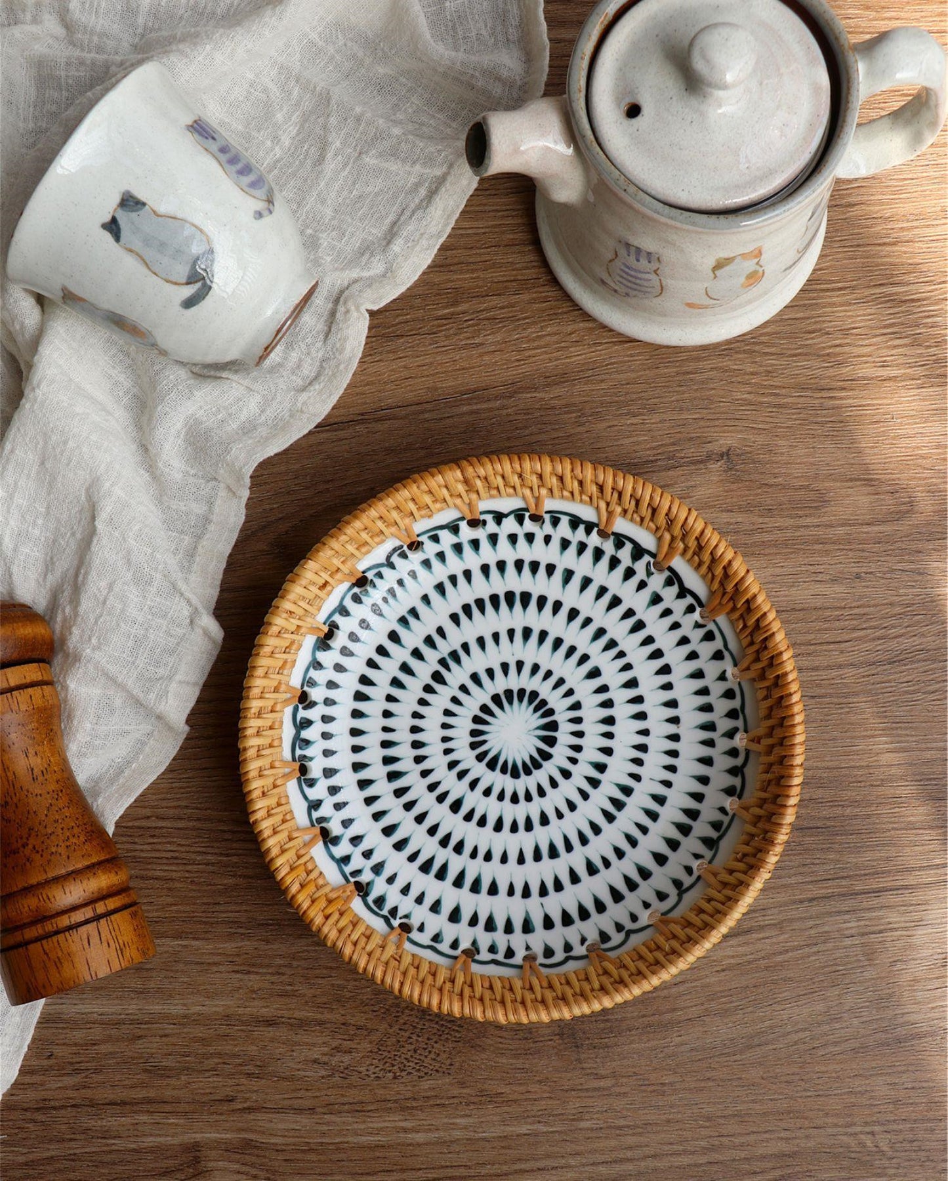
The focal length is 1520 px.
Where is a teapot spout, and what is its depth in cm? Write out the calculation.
Location: (530, 147)
Opposite edges: (471, 124), (584, 171)
Size in the image = sqrt((584 - 471)^2 + (171 - 124)^2) = 122 px
Actual size ≈ 3.9 cm
Depth = focal length * actual size / size in the image = 1520 * 3.9 / 122 = 48.6 cm
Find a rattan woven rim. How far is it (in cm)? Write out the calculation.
Location: (754, 809)
Opposite edges: (447, 1012), (599, 464)
Size in the image = sqrt((599 - 447)^2 + (1012 - 464)^2) = 569 px
Actual size ≈ 20.0 cm
Depth = focal length * actual size / size in the image = 1520 * 20.0 / 569 = 53.4 cm
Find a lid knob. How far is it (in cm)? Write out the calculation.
Location: (721, 56)
Opposite edges: (692, 76), (752, 35)
Size in the image = sqrt((752 - 692)^2 + (76 - 35)^2) = 73 px
Actual size ≈ 2.2 cm
Depth = focal length * actual size / size in the image = 1520 * 2.2 / 73 = 45.8 cm
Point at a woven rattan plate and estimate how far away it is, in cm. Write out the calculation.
Location: (523, 738)
Opposite edges: (363, 970), (683, 507)
Size in the image = sqrt((683 - 363)^2 + (970 - 507)^2) = 563 px
Actual size ≈ 20.6 cm
Depth = focal length * actual size / size in the image = 1520 * 20.6 / 563 = 55.6 cm
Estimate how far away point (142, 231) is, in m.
0.485
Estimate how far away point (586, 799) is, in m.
0.561
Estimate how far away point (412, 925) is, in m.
0.552
